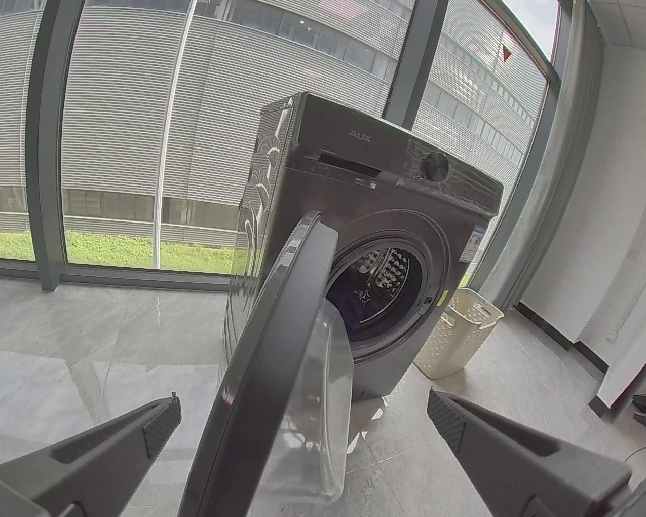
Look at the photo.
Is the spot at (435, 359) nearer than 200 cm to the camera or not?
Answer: Yep.
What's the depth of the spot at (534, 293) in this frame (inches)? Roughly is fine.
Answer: 85 in.
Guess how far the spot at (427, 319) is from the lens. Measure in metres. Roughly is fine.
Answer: 0.75 m.
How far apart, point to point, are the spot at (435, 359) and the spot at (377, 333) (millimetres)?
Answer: 536 mm.
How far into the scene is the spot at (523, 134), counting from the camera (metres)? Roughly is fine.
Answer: 1.61 m.
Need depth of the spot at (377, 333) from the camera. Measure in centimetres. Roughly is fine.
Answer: 72 cm.
